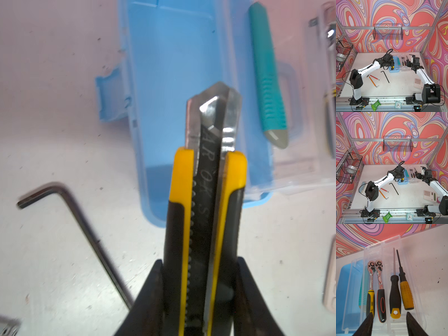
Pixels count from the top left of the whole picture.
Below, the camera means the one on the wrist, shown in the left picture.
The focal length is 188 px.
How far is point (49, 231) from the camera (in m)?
0.21
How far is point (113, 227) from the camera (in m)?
0.23
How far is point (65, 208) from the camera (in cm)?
21.3
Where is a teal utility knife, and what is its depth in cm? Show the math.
Pixel: (267, 78)
Edge pixels: (255, 78), (277, 74)
Apparent span = √((277 - 255)² + (78 - 74)²) = 22 px
Physical span ≈ 2.5 cm
Distance from the camera = focal length · physical span / apparent span = 188 · 2.5 / 22 = 21.4 cm
